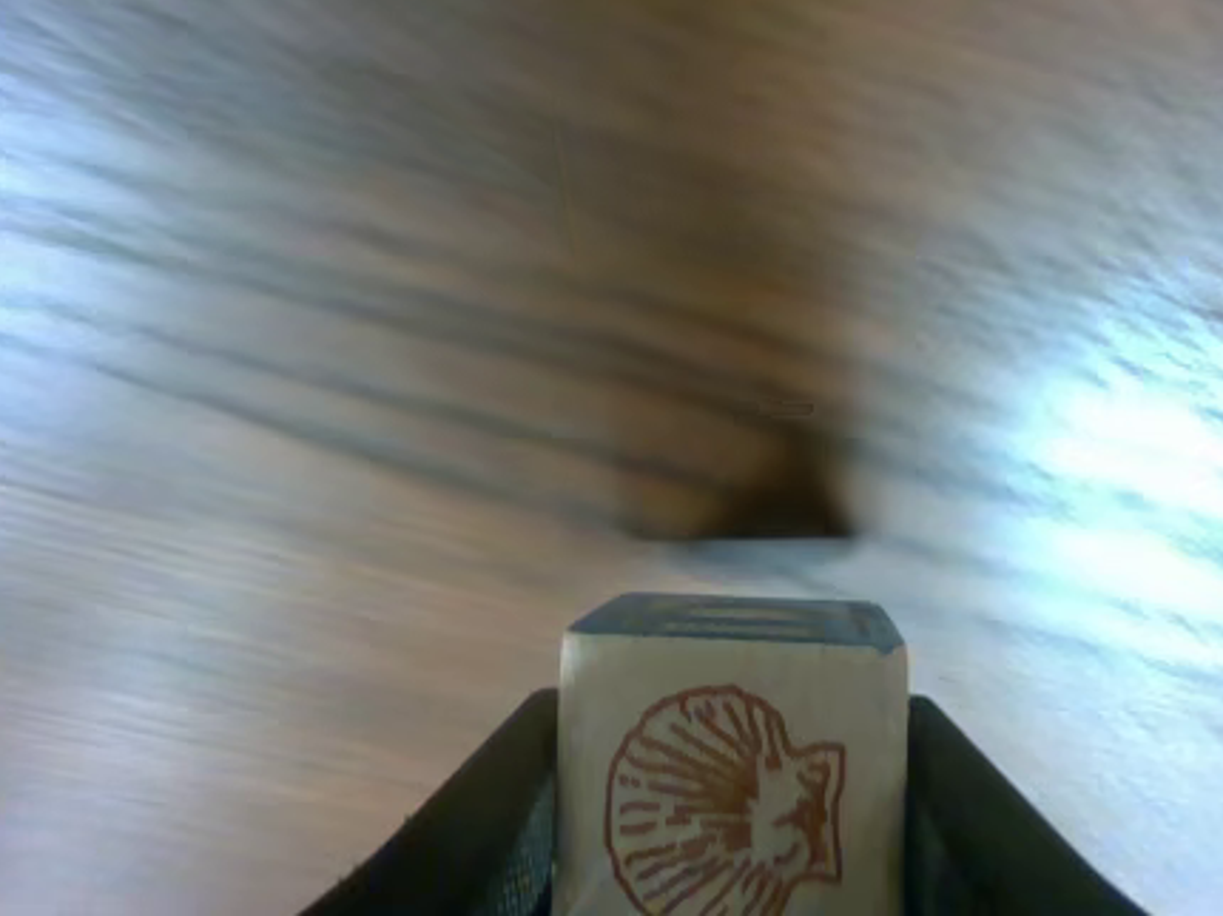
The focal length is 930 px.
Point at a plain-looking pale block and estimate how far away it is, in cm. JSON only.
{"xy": [738, 698], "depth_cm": 7.8}
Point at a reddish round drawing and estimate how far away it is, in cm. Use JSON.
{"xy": [723, 797], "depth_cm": 7.8}
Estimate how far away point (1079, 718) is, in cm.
12.4
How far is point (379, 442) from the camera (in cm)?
10.1
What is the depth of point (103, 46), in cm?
7.5
